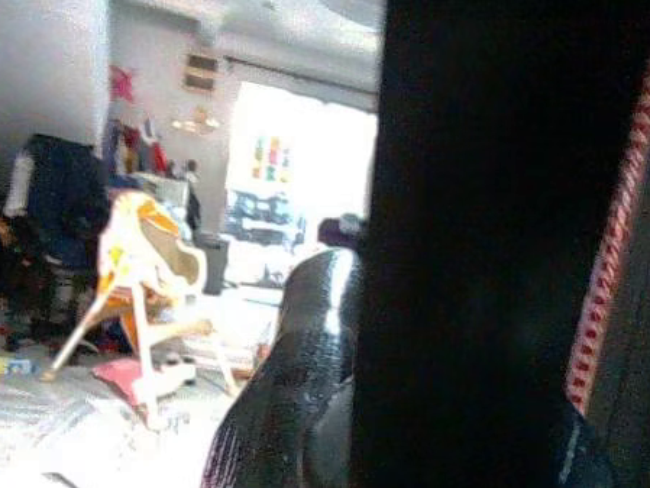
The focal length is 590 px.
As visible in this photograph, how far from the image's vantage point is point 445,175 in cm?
5.2

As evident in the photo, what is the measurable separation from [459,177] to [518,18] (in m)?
0.014

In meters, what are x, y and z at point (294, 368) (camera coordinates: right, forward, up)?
(-0.004, 0.071, -0.015)

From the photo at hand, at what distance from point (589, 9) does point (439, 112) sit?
0.57 inches

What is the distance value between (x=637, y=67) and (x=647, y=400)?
0.750 meters

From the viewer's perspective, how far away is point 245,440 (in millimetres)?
63

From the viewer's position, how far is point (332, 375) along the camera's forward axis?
6.9 centimetres

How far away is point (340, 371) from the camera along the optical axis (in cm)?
7.0

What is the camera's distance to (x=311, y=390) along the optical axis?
67 mm

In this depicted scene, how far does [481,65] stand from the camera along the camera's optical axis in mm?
50

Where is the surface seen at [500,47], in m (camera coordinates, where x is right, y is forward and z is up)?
(0.015, 0.050, 0.016)

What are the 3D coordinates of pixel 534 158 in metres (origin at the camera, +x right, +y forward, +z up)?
(0.018, 0.051, 0.007)

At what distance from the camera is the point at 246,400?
0.069m

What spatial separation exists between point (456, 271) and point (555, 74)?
0.018 meters

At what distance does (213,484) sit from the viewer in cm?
6.0

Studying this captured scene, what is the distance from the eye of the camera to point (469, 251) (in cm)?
5.2
